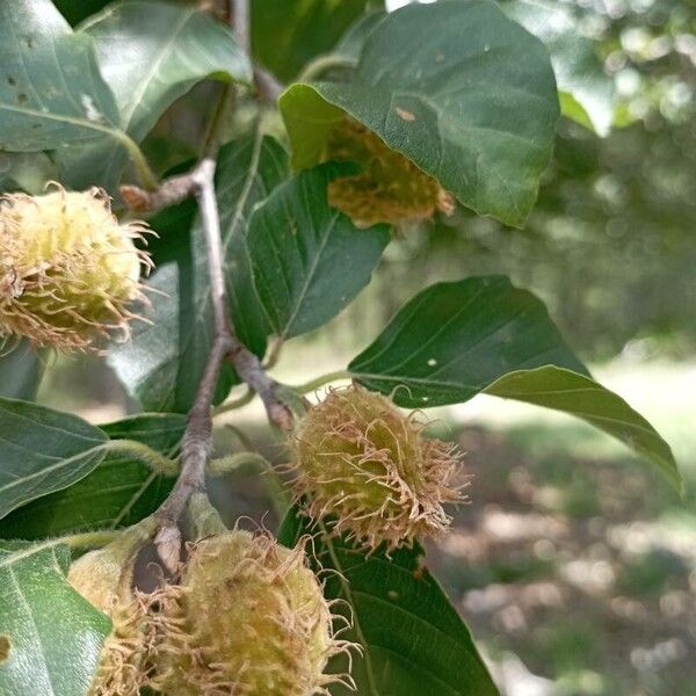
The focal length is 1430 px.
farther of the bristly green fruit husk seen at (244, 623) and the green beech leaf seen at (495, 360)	The green beech leaf
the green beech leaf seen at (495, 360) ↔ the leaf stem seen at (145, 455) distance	5 centimeters
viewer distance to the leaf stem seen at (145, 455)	19 centimeters
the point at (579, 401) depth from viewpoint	19 centimeters
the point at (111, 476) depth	19 centimeters
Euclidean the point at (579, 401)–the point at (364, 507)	3 centimeters
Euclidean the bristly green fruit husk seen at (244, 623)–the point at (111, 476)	4 centimeters
